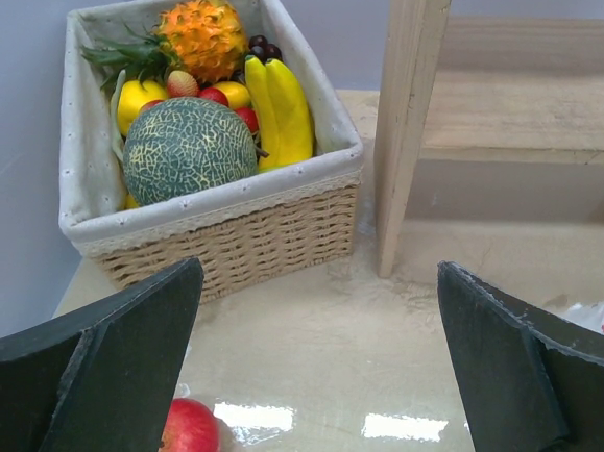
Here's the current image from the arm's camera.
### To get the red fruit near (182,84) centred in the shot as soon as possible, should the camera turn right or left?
left

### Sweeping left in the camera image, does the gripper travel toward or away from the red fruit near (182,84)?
toward

